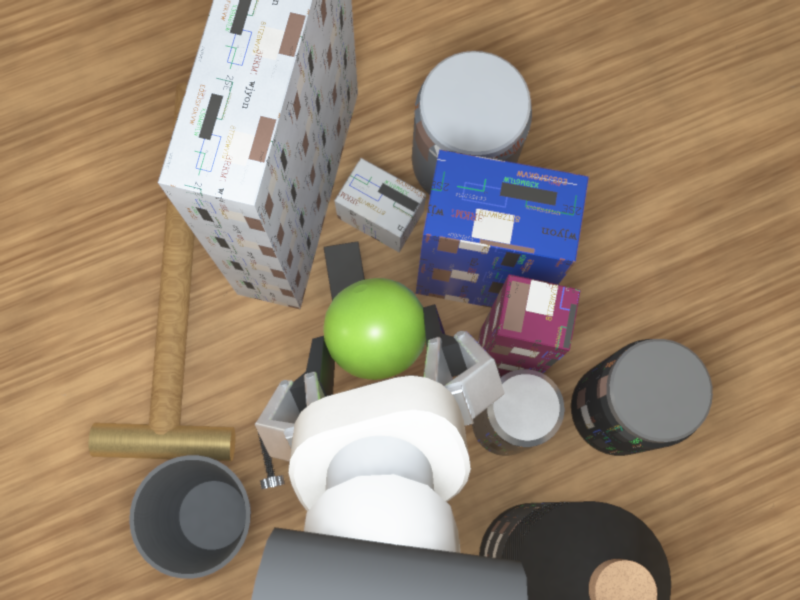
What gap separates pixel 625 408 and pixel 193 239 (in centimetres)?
37.6

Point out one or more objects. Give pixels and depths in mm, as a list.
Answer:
- can (520, 414): 680 mm

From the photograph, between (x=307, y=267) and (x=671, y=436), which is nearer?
(x=671, y=436)

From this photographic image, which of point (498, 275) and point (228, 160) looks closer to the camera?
point (228, 160)

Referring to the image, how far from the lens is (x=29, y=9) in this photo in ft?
2.889

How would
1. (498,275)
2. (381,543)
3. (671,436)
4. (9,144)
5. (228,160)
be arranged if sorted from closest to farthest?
(381,543)
(228,160)
(671,436)
(498,275)
(9,144)

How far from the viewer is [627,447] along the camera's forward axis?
2.374 ft

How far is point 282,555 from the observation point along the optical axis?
0.362 metres

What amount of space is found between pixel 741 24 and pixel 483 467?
0.453 metres

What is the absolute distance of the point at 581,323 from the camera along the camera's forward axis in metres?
0.830

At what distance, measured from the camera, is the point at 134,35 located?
0.877 metres

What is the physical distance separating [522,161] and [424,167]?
0.350ft

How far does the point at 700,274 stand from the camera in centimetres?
83.9

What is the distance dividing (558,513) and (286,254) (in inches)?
10.14

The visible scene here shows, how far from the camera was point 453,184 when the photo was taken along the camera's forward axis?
0.658 metres

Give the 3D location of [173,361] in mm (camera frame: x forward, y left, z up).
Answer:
(795, 180, -49)

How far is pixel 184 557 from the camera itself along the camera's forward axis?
740 mm

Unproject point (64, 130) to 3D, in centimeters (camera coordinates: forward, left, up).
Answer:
(85.8, 28.8, 14.5)
